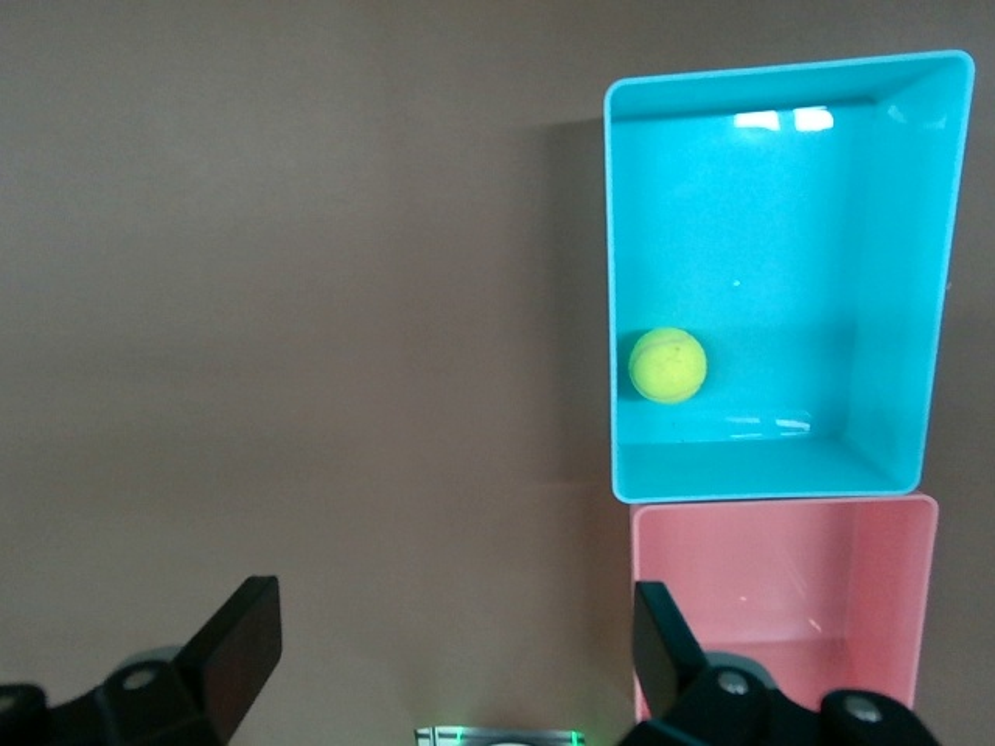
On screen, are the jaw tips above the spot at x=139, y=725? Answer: yes
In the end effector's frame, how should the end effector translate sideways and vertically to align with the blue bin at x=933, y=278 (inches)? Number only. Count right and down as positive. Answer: (+12.9, -3.9)
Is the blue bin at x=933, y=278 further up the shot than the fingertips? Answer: yes
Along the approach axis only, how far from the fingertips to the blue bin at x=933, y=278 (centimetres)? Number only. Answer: 28.0
